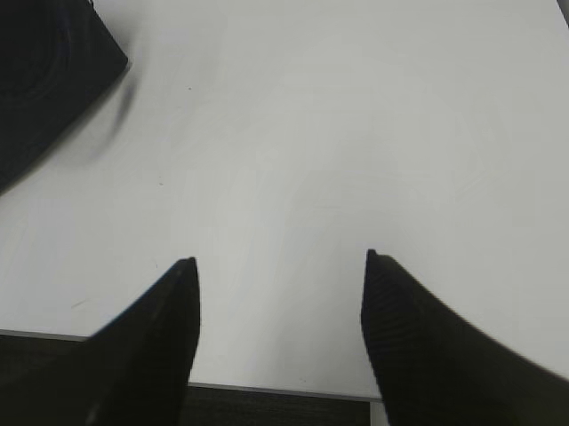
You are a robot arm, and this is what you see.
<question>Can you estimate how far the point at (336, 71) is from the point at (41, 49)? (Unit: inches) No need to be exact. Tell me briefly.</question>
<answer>The point at (41, 49) and the point at (336, 71) are 11 in apart.</answer>
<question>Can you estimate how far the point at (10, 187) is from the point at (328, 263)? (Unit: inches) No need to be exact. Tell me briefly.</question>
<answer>The point at (328, 263) and the point at (10, 187) are 12 in apart.</answer>
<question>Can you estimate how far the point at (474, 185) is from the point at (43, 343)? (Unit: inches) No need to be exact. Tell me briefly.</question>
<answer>The point at (43, 343) and the point at (474, 185) are 15 in apart.</answer>
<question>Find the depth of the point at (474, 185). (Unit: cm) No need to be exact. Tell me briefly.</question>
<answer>In this image, the depth of the point at (474, 185) is roughly 39 cm.</answer>
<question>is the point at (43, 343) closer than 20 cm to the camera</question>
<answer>no</answer>
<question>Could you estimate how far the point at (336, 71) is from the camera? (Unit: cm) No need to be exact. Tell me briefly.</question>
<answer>From the lens, the point at (336, 71) is about 48 cm away.</answer>
